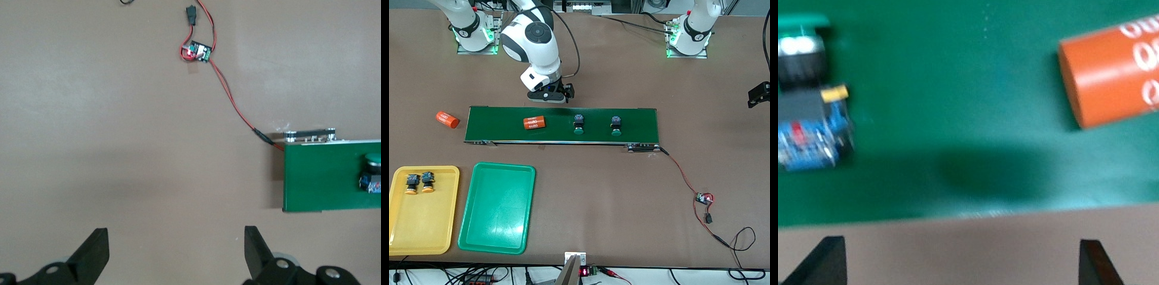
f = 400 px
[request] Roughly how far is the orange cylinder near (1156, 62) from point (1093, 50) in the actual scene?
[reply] That's roughly 28 mm.
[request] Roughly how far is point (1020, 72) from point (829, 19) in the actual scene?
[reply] That's roughly 106 mm.
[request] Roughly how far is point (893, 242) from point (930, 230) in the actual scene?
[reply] That's roughly 30 mm.
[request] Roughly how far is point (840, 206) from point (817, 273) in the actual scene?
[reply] That's roughly 101 mm.
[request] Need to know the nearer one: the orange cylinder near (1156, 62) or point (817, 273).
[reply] The closer one is point (817, 273).
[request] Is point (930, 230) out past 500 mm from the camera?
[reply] No
